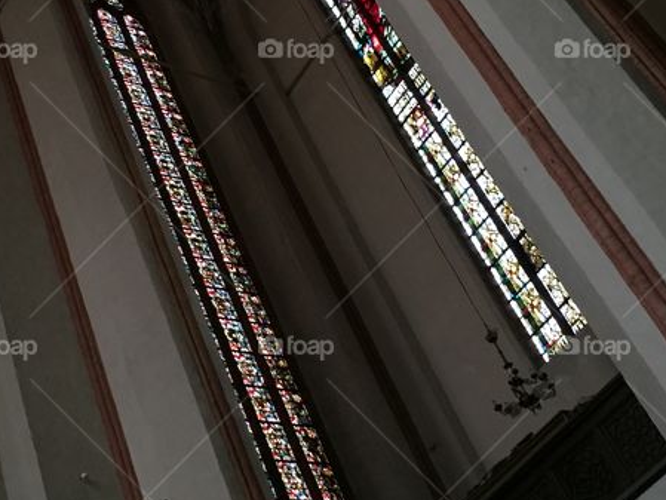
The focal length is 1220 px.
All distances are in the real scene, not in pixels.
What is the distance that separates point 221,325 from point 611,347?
5940mm

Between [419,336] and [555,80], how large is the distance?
5950 millimetres

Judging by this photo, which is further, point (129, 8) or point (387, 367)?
point (129, 8)

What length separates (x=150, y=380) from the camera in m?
9.57

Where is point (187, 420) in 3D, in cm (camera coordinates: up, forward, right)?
(-127, 923, -109)

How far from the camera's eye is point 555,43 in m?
6.70

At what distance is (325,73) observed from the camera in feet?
45.9

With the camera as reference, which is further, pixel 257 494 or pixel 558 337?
pixel 558 337

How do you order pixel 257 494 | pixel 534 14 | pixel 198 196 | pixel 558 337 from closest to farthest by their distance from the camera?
pixel 534 14
pixel 257 494
pixel 558 337
pixel 198 196

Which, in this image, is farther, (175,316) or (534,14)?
(175,316)

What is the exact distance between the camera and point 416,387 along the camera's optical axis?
40.0 feet

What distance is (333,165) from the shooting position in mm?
13716

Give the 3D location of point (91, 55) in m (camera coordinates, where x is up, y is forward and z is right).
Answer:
(1.94, 12.00, -2.42)

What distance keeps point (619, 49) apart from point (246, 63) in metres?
8.99

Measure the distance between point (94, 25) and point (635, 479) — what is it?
892 centimetres

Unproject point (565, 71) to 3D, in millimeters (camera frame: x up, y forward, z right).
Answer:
(964, 6608, 1259)

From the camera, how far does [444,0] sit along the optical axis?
7263 mm

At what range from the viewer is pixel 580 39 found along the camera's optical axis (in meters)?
6.67

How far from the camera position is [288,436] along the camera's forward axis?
11.5 meters

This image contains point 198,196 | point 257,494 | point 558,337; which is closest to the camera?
point 257,494

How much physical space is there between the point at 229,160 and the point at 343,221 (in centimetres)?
162

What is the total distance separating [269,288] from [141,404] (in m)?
3.70

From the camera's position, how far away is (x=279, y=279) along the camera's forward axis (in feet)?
43.1
